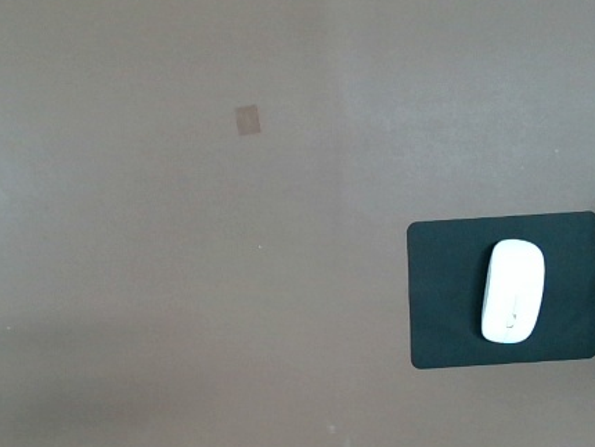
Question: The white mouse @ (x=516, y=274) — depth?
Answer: 56.3 cm

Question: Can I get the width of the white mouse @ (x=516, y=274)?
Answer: 5.8 cm

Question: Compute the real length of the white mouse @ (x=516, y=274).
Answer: 11.1 cm

